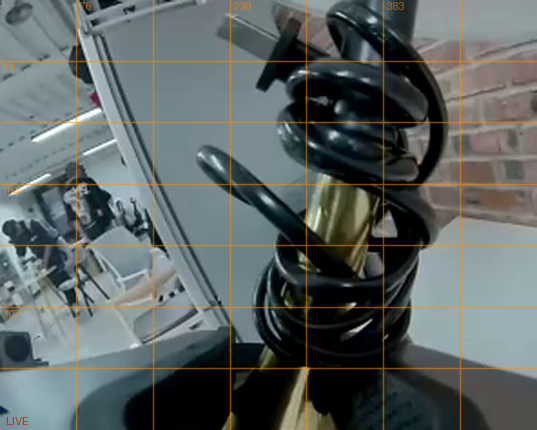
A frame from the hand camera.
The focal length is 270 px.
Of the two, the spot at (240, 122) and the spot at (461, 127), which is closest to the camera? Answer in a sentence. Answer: When the spot at (240, 122) and the spot at (461, 127) are compared by distance to the camera, the closer is the spot at (461, 127).
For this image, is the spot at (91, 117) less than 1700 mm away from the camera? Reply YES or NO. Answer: NO
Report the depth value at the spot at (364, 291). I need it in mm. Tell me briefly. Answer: The spot at (364, 291) sits 72 mm from the camera.
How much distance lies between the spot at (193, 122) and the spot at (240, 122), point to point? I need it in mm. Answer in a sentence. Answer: The real-world distance between the spot at (193, 122) and the spot at (240, 122) is approximately 132 mm.
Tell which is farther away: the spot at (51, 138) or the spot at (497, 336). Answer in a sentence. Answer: Of the spot at (51, 138) and the spot at (497, 336), the one with the larger depth is the spot at (51, 138).
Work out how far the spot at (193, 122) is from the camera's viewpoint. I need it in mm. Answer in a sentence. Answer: In camera coordinates, the spot at (193, 122) has a depth of 703 mm.
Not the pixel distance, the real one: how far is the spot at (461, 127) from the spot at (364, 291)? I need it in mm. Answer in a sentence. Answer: A string stretched from the spot at (461, 127) to the spot at (364, 291) would measure 552 mm.
